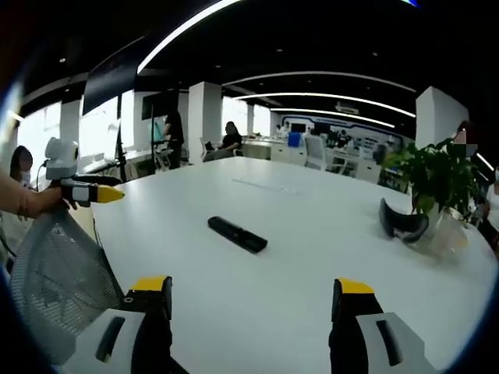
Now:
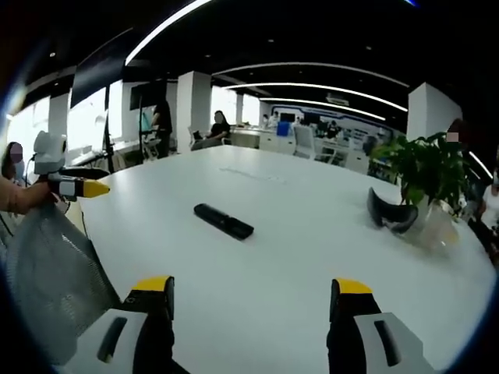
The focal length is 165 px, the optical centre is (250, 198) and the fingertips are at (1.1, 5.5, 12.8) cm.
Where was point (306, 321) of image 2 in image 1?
[314, 330]
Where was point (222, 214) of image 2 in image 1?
[236, 227]
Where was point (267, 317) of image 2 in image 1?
[277, 327]
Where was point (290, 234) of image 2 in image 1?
[303, 246]
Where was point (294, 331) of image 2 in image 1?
[302, 340]
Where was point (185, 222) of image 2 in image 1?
[198, 233]
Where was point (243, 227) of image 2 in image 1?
[256, 239]
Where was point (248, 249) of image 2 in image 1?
[261, 262]
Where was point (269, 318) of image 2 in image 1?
[279, 328]
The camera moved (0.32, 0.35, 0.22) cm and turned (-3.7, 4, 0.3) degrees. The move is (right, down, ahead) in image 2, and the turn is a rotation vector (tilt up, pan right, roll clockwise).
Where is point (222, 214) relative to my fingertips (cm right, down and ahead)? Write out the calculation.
Match in image 1: (236, 227)
Lens distortion: small
Without the rotation = (236, 227) rotated by (3.7, -4, -0.3) degrees = (225, 216)
Shift in x = 225 - 222 = 3 px, too small to triangulate
Depth: about 34.0 cm
Right of the camera = (x - centre x) * depth / focal length = (222 - 250) * 34.0 / 165 = -5.8 cm
Down from the camera = (y - centre y) * depth / focal length = (214 - 198) * 34.0 / 165 = 3.3 cm
Offset = (right, down, depth) - fingertips = (-5.8, 3.3, 34.0) - (1.1, 5.5, 12.8) = (-6.9, -2.2, 21.2) cm
Between the fingers? no
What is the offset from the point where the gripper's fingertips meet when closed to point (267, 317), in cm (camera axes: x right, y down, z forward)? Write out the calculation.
Match in image 1: (277, 327)
Lens distortion: too large to triangulate
Depth: about 16.2 cm
Right of the camera: about 2.1 cm
Down from the camera: about 14.5 cm
Offset = (right, down, depth) - fingertips = (2.1, 14.5, 16.2) - (1.1, 5.5, 12.8) = (1.0, 9.0, 3.4) cm
Between the fingers? no
